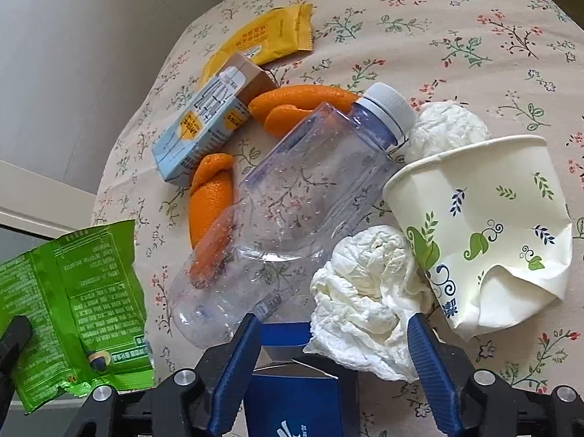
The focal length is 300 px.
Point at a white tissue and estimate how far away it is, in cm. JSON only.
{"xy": [368, 289], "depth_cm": 13.4}
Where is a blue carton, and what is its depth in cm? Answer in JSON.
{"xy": [301, 407], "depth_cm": 12.3}
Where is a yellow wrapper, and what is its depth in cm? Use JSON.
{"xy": [280, 32], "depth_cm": 22.3}
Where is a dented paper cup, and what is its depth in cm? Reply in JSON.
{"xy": [481, 213], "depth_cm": 11.9}
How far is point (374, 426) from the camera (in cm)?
14.8
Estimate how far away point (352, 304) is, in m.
0.13
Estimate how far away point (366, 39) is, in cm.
19.9
